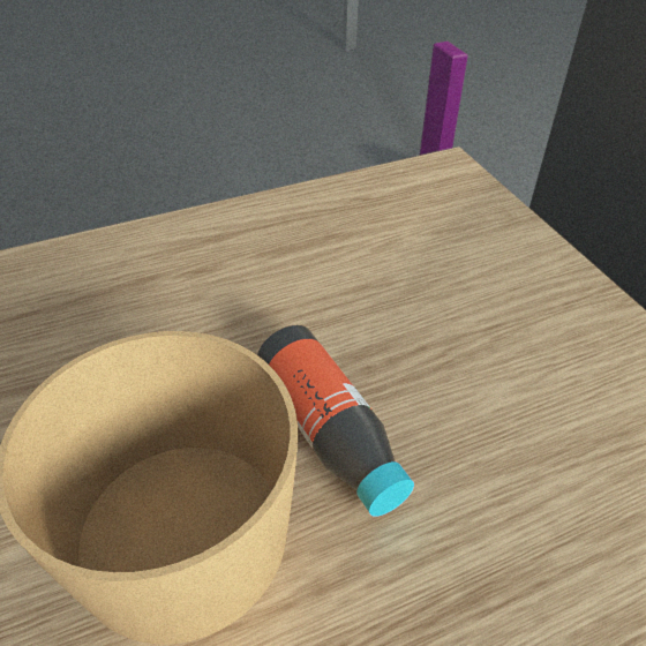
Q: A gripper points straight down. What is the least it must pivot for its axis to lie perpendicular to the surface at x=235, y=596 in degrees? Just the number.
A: 84
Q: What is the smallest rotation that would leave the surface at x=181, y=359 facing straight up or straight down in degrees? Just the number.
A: 86
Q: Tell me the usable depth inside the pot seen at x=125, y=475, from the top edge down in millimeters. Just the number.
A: 93
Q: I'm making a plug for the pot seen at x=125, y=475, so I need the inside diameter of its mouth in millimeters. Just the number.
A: 129
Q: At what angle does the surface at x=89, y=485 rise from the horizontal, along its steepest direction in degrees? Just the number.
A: 84
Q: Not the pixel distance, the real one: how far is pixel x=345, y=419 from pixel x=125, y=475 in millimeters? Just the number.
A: 139
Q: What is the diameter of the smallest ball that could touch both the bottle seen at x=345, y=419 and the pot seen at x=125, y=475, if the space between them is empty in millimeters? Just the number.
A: 24
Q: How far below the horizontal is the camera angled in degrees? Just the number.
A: 45
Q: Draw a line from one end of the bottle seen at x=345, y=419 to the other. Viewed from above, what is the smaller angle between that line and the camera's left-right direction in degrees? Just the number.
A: 60
